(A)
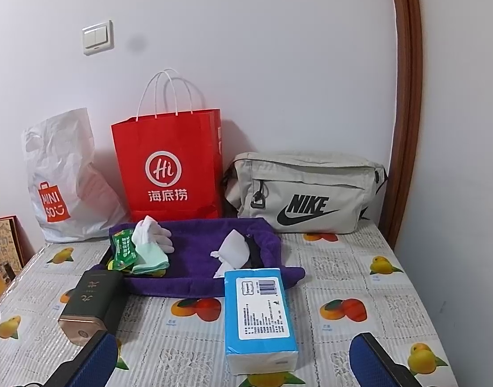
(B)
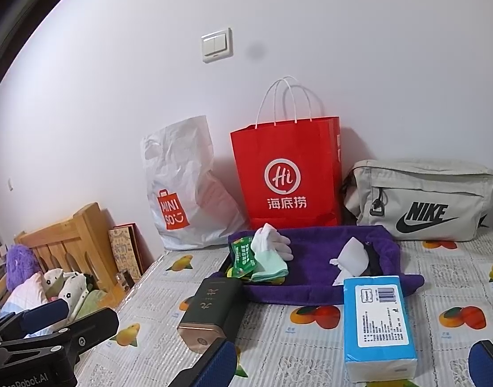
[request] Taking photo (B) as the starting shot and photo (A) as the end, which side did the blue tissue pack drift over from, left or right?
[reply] Right
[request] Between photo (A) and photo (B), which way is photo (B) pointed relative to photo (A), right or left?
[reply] Left
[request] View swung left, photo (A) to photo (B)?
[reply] Yes
